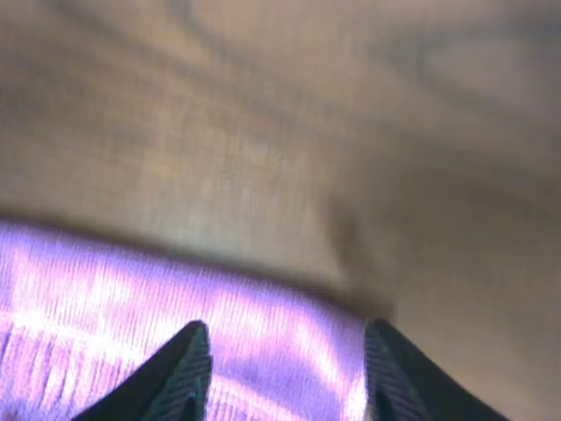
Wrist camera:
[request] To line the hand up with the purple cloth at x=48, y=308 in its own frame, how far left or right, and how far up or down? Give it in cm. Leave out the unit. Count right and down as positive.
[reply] -10.4, 3.8
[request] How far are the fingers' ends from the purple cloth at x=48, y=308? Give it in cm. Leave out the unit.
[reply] 12.6
